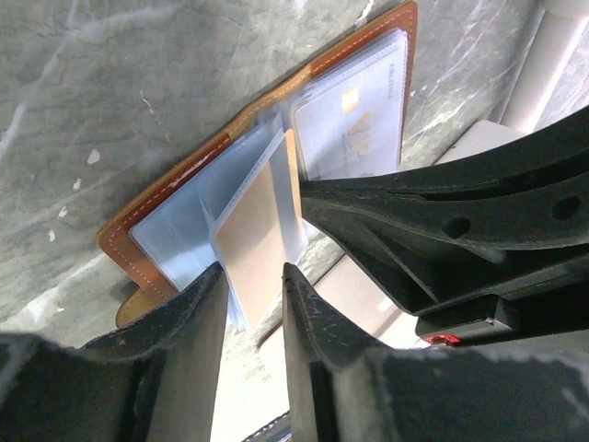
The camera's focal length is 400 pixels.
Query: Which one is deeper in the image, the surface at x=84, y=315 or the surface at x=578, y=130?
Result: the surface at x=84, y=315
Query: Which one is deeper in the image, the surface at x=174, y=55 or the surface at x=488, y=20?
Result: the surface at x=488, y=20
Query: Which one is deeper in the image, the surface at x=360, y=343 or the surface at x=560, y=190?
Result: the surface at x=560, y=190
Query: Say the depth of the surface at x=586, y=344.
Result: 125 mm
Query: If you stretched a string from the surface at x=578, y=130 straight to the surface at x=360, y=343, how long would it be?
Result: 102 mm
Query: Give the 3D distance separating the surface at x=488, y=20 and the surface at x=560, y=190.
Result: 162 mm
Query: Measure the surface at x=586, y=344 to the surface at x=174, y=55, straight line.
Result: 153 mm
